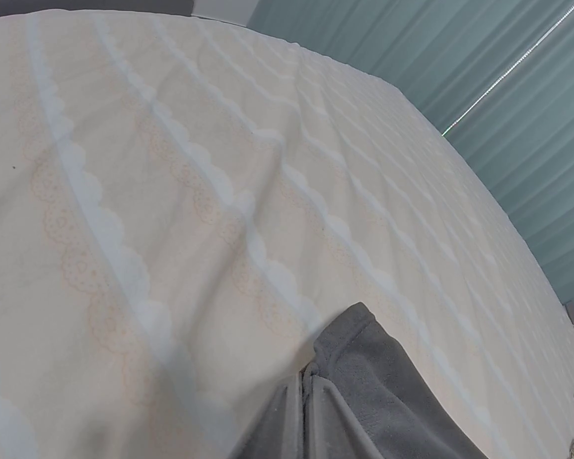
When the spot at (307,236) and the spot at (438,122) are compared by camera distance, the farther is the spot at (438,122).
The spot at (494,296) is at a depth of 12.2 in.
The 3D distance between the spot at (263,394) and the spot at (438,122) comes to 61.3 in.
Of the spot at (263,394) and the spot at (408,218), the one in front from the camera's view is the spot at (263,394).
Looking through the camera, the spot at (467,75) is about 41.1 in away.
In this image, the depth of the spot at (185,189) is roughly 6.0 in.
